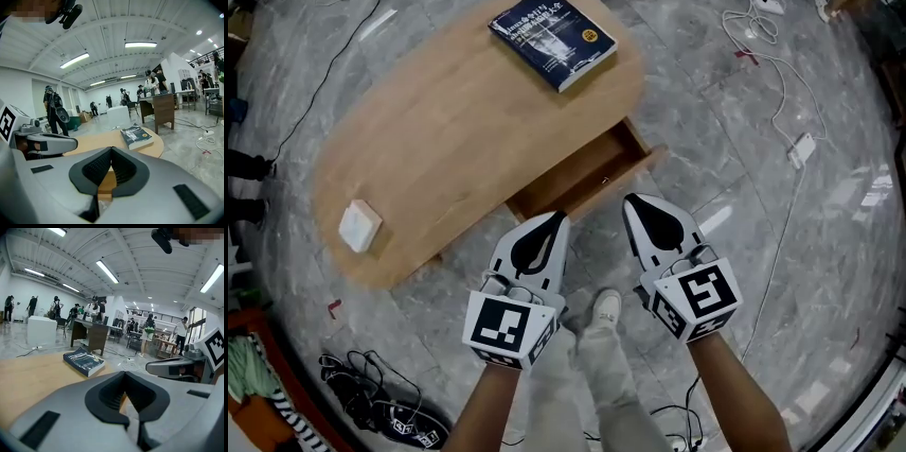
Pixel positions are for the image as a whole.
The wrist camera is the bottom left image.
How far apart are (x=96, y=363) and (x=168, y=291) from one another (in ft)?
11.762

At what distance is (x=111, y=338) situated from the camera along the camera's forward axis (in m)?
3.748

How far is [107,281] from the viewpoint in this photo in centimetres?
278.2

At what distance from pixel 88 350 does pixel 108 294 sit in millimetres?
3875

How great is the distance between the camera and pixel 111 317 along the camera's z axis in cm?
374.1

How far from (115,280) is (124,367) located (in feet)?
9.683

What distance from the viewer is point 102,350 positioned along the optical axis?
167.4cm

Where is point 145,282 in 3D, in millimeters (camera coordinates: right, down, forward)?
(1261, -2313, 2040)

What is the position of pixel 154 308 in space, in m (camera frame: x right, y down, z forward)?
(3.038, -2.320, 4.173)

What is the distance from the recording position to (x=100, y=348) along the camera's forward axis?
157.7 centimetres

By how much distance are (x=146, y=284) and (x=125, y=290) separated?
1271 mm

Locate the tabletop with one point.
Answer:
(10, 383)

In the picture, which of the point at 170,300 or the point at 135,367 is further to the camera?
the point at 170,300

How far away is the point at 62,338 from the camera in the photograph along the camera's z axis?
85.80 inches

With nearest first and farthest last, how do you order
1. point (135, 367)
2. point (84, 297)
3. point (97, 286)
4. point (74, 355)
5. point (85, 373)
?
point (85, 373) < point (74, 355) < point (135, 367) < point (97, 286) < point (84, 297)

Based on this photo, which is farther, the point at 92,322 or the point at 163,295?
the point at 163,295

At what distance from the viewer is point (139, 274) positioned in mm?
1711

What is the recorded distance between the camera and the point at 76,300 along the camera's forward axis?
4.635m
